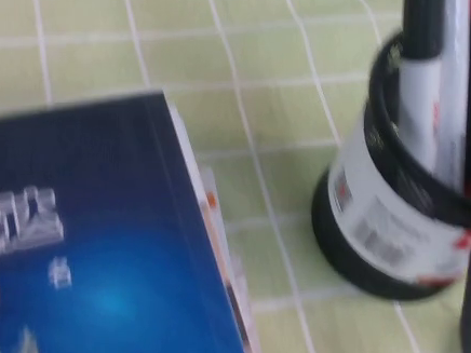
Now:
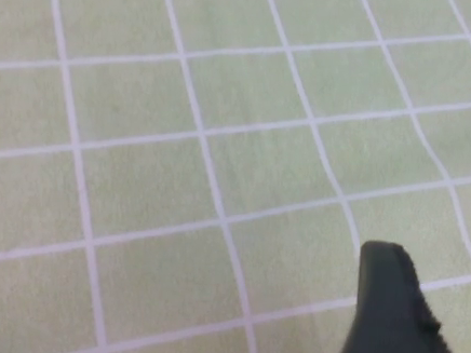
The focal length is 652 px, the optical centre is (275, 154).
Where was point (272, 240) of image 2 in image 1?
[252, 42]
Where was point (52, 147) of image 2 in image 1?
out of view
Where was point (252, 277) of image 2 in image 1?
[239, 61]
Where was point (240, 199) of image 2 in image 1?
[231, 18]
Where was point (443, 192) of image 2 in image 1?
[368, 22]
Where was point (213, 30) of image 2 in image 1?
out of view
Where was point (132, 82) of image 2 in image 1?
out of view
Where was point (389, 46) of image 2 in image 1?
out of view
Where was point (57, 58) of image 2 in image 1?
out of view
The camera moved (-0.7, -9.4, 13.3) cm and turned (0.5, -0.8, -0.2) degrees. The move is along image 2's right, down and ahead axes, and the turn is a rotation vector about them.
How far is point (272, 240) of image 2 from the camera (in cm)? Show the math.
Match in image 1: (252, 42)
Lens distortion: small
With the camera's turn undone = (252, 42) rotated by (-0.5, 0.8, 0.2) degrees = (262, 48)
Parallax in y = 48 - 240 = -192 px
Pixels from centre = 48 - 154 = -106 px
Depth = (focal length × move down - pixels from centre × move ahead) / parallax = (652 × (-9.4) - (-106) × 13.3) / (-192) = (-6128.8 - (-1409.8)) / (-192) = -4719 / (-192) = 24.6 cm
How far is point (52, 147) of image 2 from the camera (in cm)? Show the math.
Match in image 1: out of view, so can't triangulate
Estimated depth ≈ 25.0 cm
